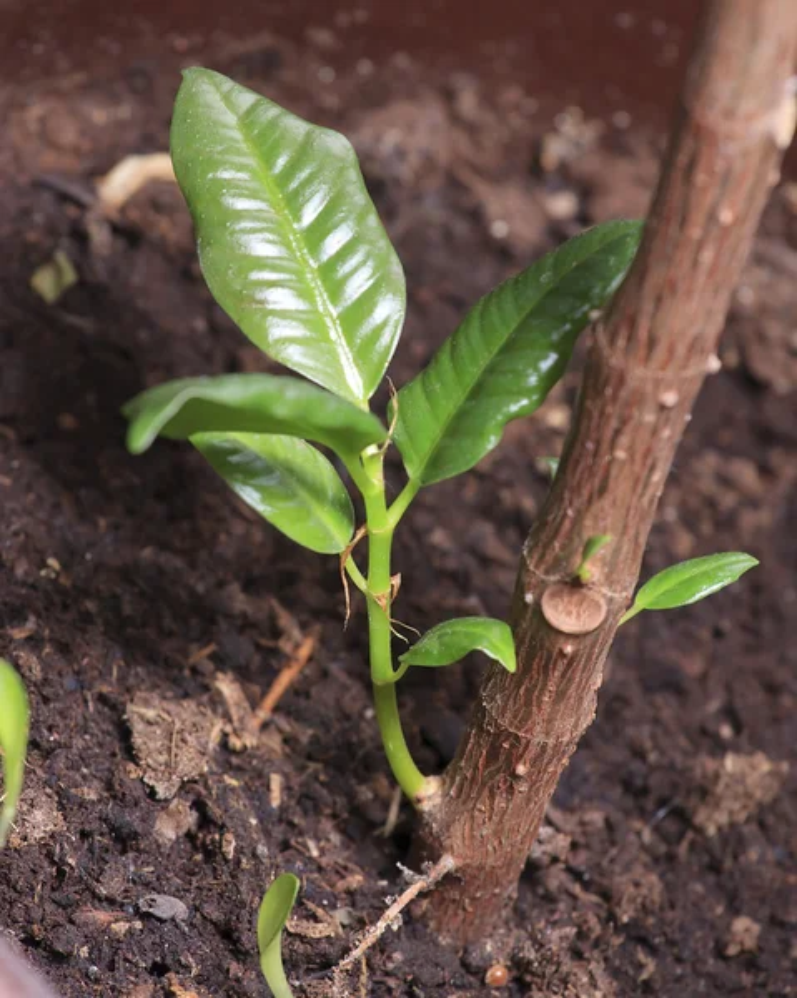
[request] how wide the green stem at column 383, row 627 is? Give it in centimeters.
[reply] 0.4 cm
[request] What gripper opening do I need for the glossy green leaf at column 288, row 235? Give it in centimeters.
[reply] 3.2 cm
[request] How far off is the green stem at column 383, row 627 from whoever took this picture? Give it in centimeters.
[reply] 31.4 cm
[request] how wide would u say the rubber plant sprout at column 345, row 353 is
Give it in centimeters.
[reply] 9.7 cm
